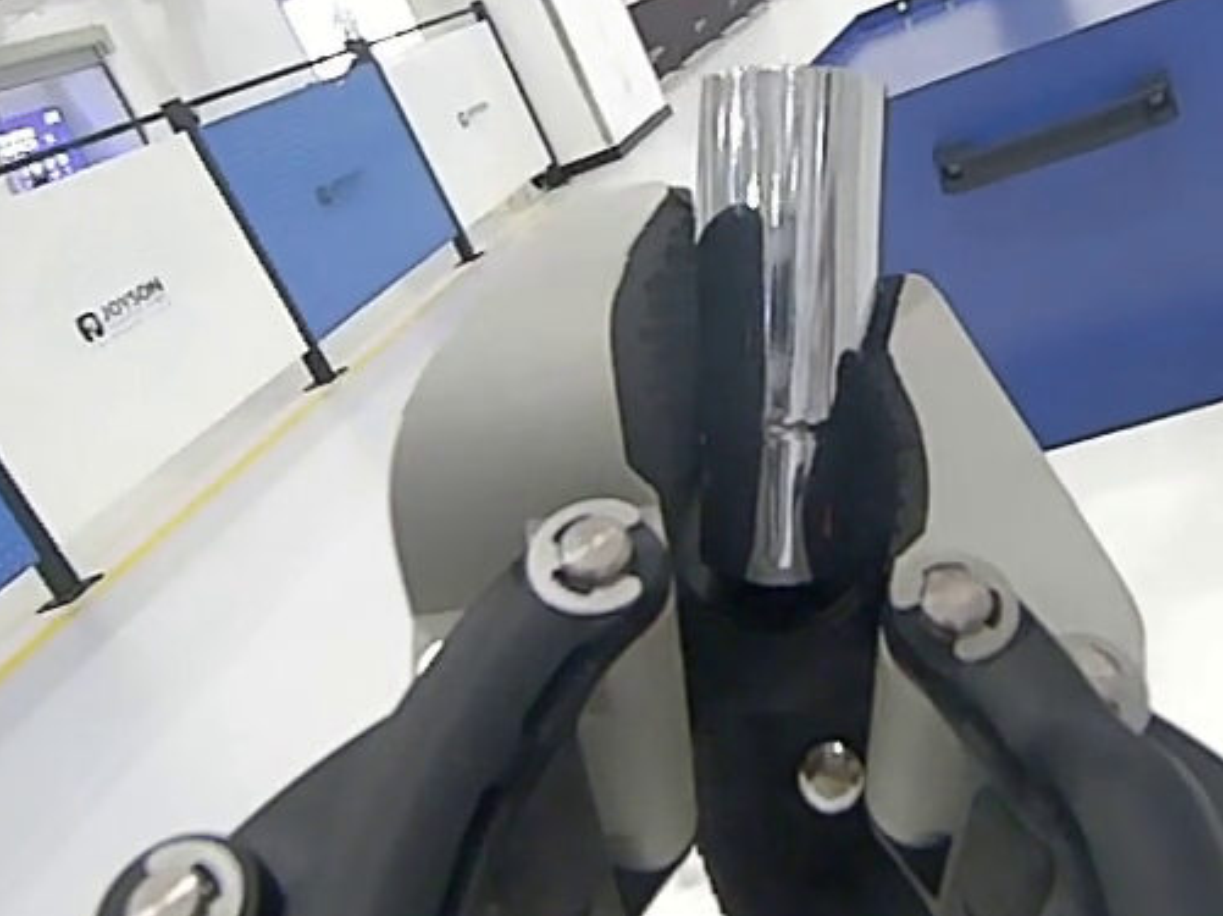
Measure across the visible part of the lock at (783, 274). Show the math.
True span ≈ 4.9 cm
Edges: (773, 575), (790, 67)
Apparent span = √((790 − 773)² + (575 − 67)²) = 508 px
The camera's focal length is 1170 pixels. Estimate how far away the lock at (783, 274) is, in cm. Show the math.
Depth = focal length × true span / apparent span = 1170 × 4.9 / 508 = 11.3 cm
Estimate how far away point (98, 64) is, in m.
6.065
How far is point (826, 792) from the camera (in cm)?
10.6
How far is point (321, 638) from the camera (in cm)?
236.0
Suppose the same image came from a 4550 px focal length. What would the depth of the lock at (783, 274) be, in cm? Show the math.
Depth = focal length × true span / apparent span = 4550 × 4.9 / 508 = 43.9 cm
